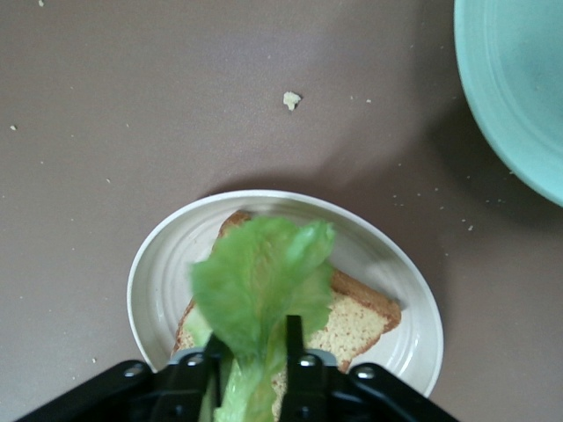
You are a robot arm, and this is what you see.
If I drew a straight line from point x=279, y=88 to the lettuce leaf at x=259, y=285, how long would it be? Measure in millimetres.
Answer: About 105 millimetres, straight-line.
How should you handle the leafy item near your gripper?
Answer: Hold it with a light grip so that it doesn't tear or get crushed.
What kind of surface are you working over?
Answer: It's a plain, smooth, greyish-brown surface that looks like a tabletop.
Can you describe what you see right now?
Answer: My black gripper is at a green lettuce leaf over a slice of bread on a white plate, with part of a mint-green dish at the upper right and crumbs scattered around.
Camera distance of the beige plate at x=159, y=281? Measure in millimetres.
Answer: Around 231 millimetres.
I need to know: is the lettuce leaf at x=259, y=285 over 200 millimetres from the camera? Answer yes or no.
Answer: No.
